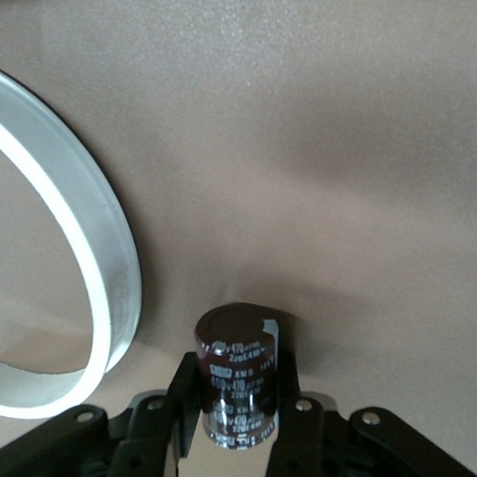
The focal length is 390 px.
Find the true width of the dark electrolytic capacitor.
2.6 centimeters.
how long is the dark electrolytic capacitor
5.3 centimeters.
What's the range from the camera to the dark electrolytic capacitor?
13.3 centimeters.
